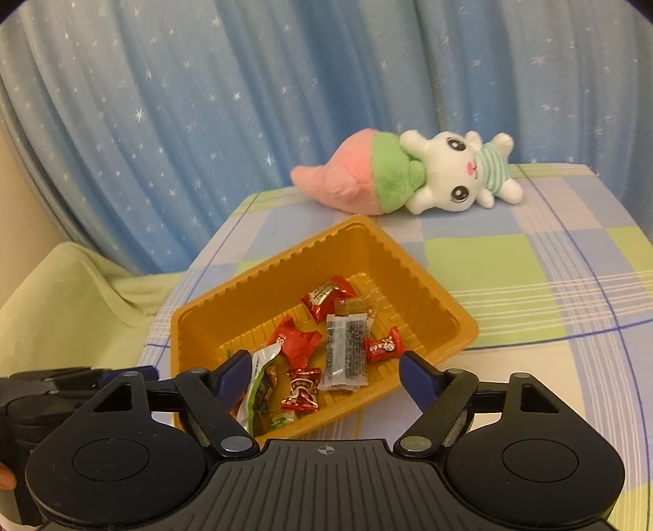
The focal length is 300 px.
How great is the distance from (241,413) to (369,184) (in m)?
0.33

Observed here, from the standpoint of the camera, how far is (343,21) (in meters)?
0.48

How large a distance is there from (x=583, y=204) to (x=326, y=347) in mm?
472

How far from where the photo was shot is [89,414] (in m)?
0.06

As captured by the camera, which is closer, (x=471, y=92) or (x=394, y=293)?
(x=394, y=293)

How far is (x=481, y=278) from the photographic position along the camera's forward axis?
0.33 m

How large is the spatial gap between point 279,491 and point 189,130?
32.93 inches

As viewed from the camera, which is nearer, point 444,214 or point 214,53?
point 444,214

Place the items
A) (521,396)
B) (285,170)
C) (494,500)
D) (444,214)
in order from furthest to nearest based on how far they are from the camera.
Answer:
(285,170), (444,214), (521,396), (494,500)

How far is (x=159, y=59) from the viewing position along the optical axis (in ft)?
1.72

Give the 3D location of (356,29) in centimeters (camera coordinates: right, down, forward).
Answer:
(6.6, -55.1, 49.1)

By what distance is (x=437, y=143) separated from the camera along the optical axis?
1.282 feet

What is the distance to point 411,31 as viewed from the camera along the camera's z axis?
40.1cm

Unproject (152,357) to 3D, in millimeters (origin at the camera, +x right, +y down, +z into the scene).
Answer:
(-264, 112, 404)

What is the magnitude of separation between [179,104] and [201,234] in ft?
1.38

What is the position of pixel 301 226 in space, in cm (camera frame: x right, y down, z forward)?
(-4.3, -10.0, 53.4)

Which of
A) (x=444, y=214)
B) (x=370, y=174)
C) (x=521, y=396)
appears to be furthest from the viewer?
(x=444, y=214)

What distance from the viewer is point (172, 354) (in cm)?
30.1

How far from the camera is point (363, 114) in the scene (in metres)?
0.65

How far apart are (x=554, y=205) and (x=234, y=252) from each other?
1.842 feet

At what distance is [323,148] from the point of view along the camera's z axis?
67.2 cm

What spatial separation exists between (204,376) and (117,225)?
4.064ft
